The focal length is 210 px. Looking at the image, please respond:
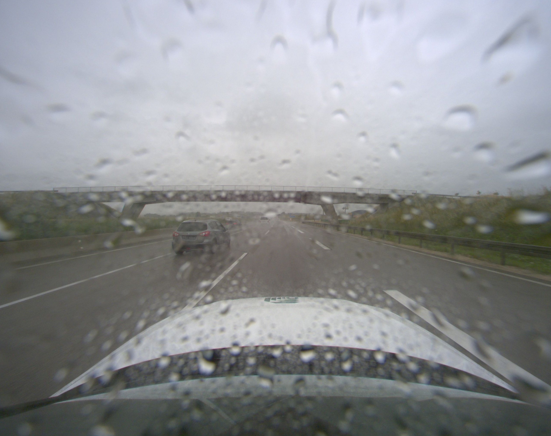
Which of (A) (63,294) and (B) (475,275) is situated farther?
(B) (475,275)

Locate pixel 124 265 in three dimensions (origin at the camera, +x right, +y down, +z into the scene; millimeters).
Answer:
(-4619, 1416, 6485)

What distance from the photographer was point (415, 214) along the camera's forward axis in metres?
19.5

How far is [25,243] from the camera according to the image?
8413 millimetres

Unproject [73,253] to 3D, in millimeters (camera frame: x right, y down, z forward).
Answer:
(-9554, 1656, 10069)

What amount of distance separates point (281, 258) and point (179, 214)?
398 centimetres

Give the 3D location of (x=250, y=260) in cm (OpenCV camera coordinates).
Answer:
(-92, 153, 769)

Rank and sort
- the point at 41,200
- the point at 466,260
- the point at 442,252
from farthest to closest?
the point at 41,200 > the point at 442,252 > the point at 466,260

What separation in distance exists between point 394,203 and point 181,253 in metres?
46.1

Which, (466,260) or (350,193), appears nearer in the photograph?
(466,260)

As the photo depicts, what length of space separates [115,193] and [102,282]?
4746cm

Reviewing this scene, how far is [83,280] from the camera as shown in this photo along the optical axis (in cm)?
542

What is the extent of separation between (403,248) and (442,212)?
390 inches

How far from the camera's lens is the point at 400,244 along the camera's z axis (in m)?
12.1

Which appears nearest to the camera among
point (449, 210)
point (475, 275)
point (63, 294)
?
point (63, 294)

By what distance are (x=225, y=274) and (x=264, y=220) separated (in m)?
35.3

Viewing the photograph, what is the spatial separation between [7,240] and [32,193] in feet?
160

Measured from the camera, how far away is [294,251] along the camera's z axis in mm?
9787

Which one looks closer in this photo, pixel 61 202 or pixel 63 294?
pixel 63 294

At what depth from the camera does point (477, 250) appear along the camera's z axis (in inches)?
408

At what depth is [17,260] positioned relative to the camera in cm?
798

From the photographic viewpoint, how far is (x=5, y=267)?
7.72 m

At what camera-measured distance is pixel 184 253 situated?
6991 mm
